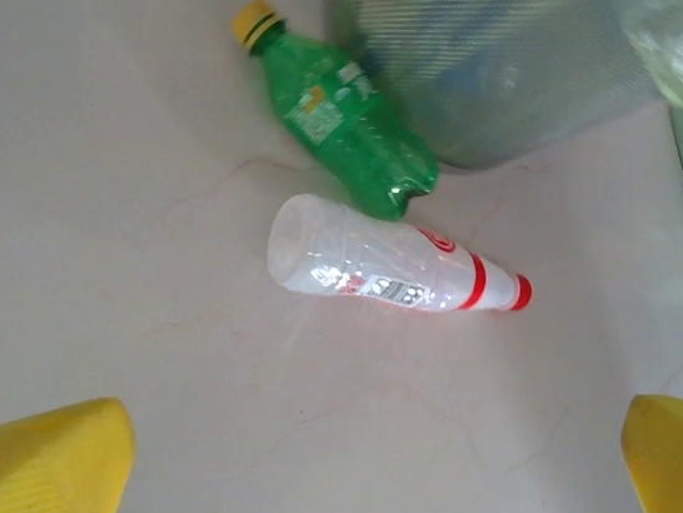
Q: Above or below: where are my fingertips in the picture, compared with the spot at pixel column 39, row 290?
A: Below
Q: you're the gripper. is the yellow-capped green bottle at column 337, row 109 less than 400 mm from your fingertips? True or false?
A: True
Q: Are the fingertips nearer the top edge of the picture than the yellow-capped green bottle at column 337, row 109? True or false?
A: False
